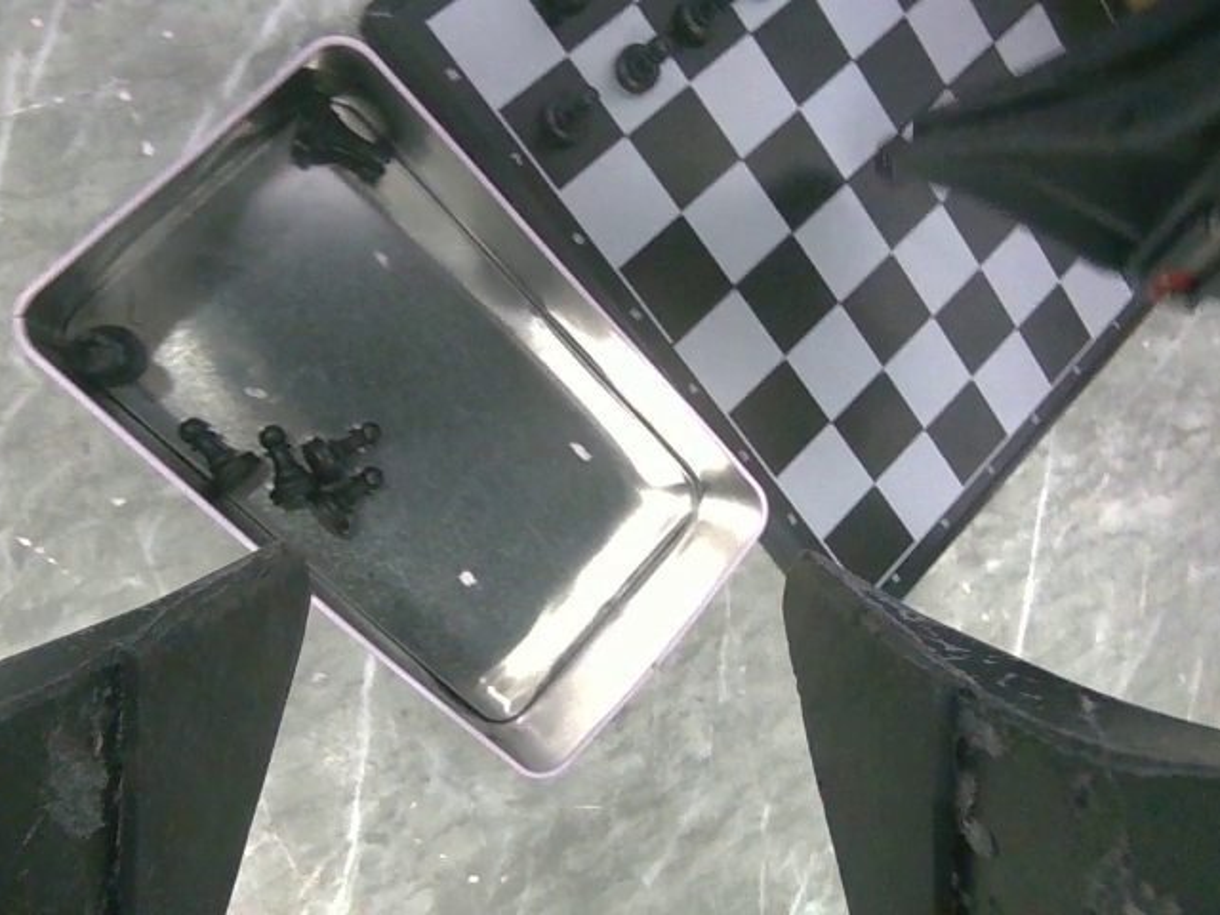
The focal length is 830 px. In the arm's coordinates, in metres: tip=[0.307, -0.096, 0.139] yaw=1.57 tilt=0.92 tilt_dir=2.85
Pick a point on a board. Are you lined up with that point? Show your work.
Board: at (877, 332)
Where the gripper would land if lowered vertically: (419, 507)
Gap right in the image ≈ 0.172 m
Gap up in the image ≈ 0.065 m
Image right, in the arm's axes = (cos(yaw), sin(yaw)) = (cos(1.57), sin(1.57)) = (0.001, 1.000)
Image up, in the arm's axes = (-sin(yaw), cos(yaw)) = (-1.000, 0.001)
Move = gap right × image right + gap up × image up = 0.172 × (0.001, 1.000) + 0.065 × (-1.000, 0.001) = (-0.065, 0.172) m
New position = tip + move = (0.307, -0.096) + (-0.065, 0.172) = (0.242, 0.076) m
Length of the move = √((-0.065)² + 0.172²) = 0.184 m
Lined up (within 0.02 m)? 0.184 ≥ 0.02, so no
